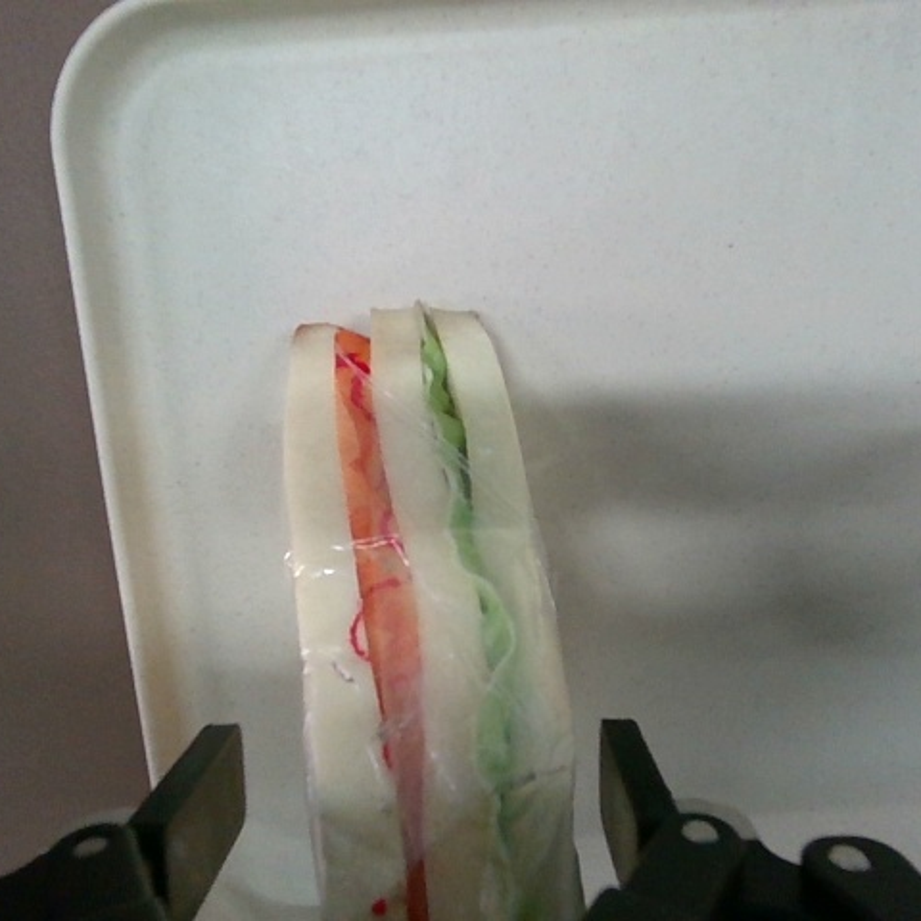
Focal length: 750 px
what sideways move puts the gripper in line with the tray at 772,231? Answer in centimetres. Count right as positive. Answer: 8
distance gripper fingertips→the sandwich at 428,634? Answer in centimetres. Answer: 4
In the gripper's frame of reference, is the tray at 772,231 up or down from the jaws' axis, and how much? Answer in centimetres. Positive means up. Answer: 11
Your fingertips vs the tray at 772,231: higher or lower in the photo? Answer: lower
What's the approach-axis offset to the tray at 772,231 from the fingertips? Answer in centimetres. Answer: 3
